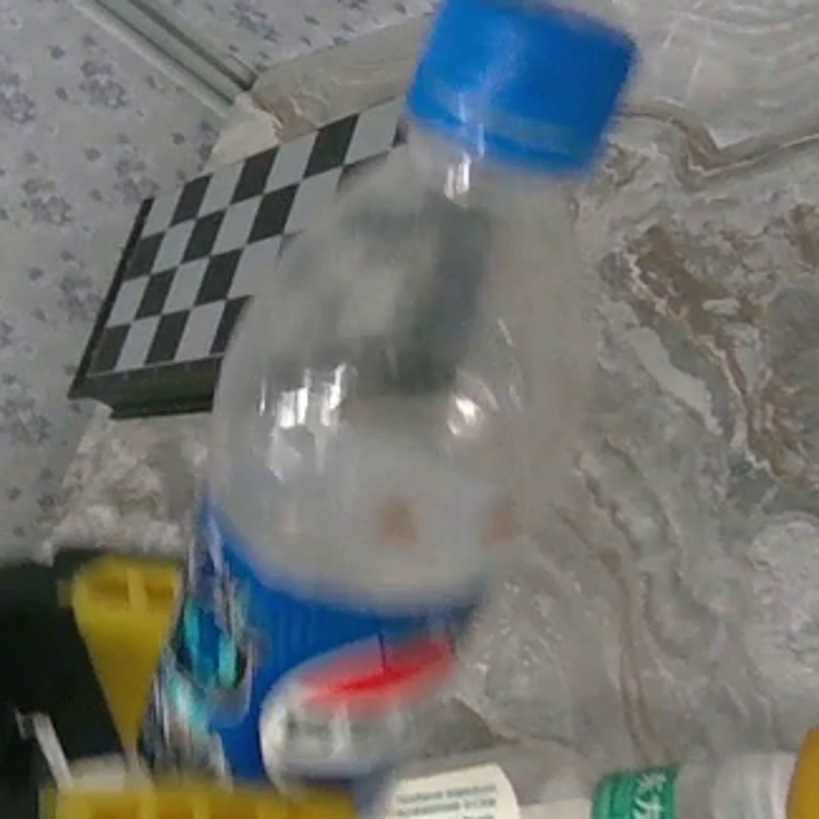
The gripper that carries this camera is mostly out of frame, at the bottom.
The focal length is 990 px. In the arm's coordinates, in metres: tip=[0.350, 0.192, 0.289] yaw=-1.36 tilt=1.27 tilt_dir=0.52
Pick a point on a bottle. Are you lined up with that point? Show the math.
Bottle: at (399, 369)
Where the gripper would land, going straight down: right of the picture
Error right in the picture ≈ -0.002 m
Error up in the picture ≈ 0.069 m
Picture right, in the arm's axes = (cos(yaw), sin(yaw)) = (cos(-1.36), sin(-1.36)) = (0.209, -0.978)
Picture up, in the arm's axes = (-sin(yaw), cos(yaw)) = (0.978, 0.209)
Move = error right · picture right + error up · picture up = -0.002 · (0.209, -0.978) + 0.069 · (0.978, 0.209) = (0.067, 0.016) m
New position = tip + move = (0.350, 0.192) + (0.067, 0.016) = (0.417, 0.208) m
Length of the move = √(0.067² + 0.016²) = 0.069 m
Lined up (within 0.02 m)? 0.069 ≥ 0.02, so no
